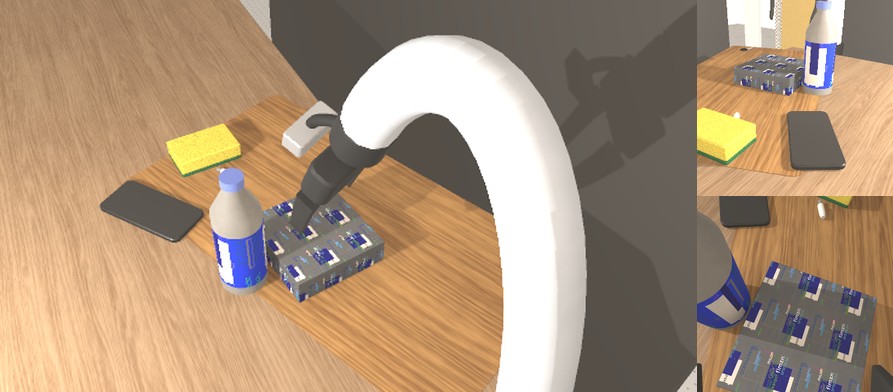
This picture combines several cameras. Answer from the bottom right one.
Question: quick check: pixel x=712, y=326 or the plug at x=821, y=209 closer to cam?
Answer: Pixel x=712, y=326

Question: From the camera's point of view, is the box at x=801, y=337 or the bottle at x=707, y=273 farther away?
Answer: The box

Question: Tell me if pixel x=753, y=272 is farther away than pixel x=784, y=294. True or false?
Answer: True

